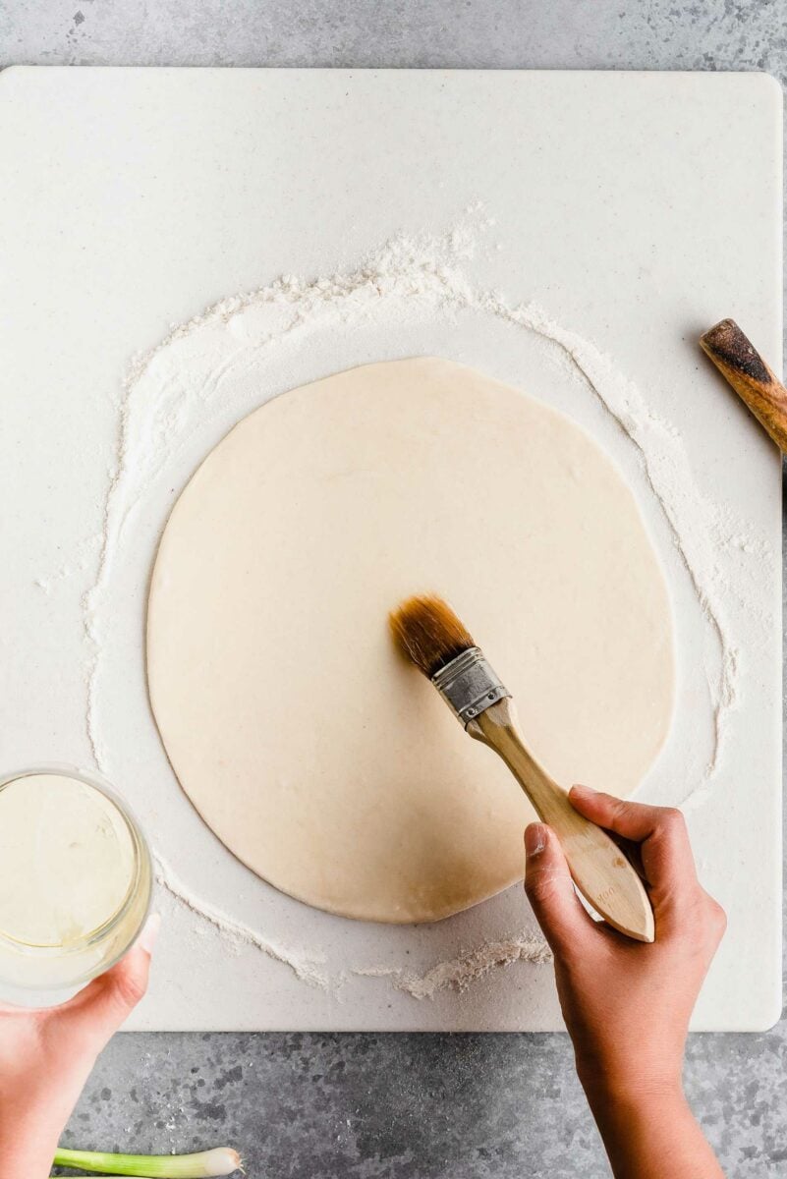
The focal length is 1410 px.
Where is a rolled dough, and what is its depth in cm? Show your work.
Location: (336, 668)
Opposite edges: (279, 885), (515, 390)
Apparent size = sqrt((515 - 279)**2 + (885 - 390)**2) = 548 px
Physical size ~ 29.4 cm
Depth = focal length * physical size / apparent size = 1410 * 29.4 / 548 = 75.6 cm
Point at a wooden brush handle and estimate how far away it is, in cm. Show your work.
Location: (572, 831)
Opposite edges: (486, 708), (651, 939)
Apparent size = sqrt((651 - 486)**2 + (939 - 708)**2) = 284 px
Physical size ~ 13.8 cm
Depth = focal length * physical size / apparent size = 1410 * 13.8 / 284 = 68.5 cm
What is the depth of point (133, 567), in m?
0.78
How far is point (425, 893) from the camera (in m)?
0.76
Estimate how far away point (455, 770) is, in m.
0.75
